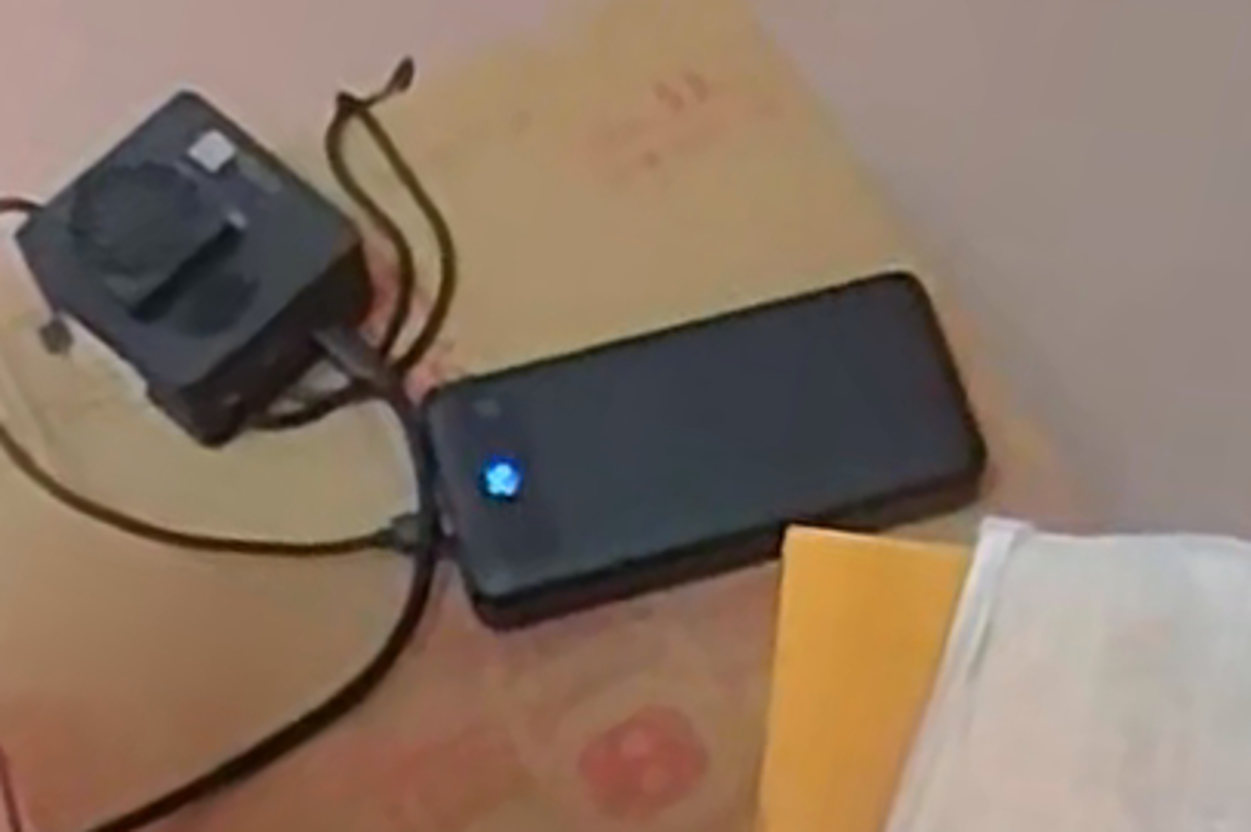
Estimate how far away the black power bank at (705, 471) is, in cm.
67.0
